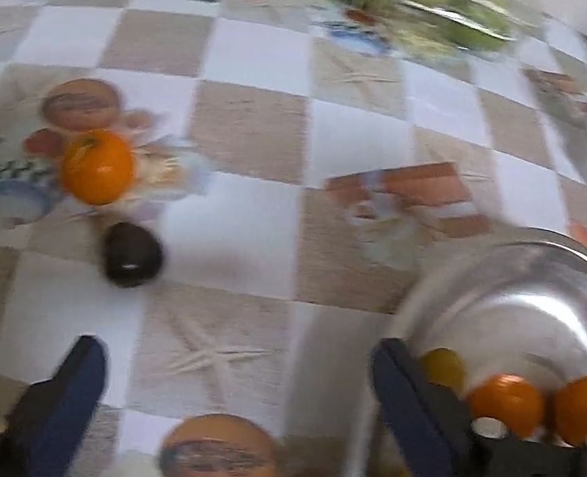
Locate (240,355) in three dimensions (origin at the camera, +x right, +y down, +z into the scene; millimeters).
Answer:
(-22, 52, 181)

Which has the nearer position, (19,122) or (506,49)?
(19,122)

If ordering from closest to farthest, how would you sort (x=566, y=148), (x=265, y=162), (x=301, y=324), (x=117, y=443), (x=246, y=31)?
(x=117, y=443) < (x=301, y=324) < (x=265, y=162) < (x=246, y=31) < (x=566, y=148)

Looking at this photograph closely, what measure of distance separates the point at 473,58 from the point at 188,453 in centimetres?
34.4

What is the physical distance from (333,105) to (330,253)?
0.096 m

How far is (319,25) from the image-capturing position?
0.279 metres

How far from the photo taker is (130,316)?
0.177m

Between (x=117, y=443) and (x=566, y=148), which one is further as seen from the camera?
(x=566, y=148)

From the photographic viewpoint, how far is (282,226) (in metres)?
0.210

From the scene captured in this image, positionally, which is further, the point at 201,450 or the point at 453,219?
the point at 453,219

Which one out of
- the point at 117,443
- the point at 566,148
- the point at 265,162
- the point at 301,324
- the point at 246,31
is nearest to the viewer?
the point at 117,443

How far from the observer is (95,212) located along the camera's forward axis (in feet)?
0.630

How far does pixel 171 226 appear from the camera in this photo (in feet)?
0.649

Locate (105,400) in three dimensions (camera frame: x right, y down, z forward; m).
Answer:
(-0.079, 0.071, 0.159)

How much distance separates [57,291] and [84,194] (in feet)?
0.155

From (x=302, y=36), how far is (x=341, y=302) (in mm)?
185

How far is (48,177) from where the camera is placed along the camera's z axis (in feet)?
0.633

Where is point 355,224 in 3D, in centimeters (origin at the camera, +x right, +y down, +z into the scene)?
(3.3, -0.7, 21.9)

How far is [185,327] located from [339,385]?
0.244ft

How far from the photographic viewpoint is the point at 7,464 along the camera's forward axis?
5.5cm

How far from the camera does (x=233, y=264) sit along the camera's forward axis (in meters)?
0.197

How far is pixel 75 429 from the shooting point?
75 mm

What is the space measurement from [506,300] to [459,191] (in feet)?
0.235
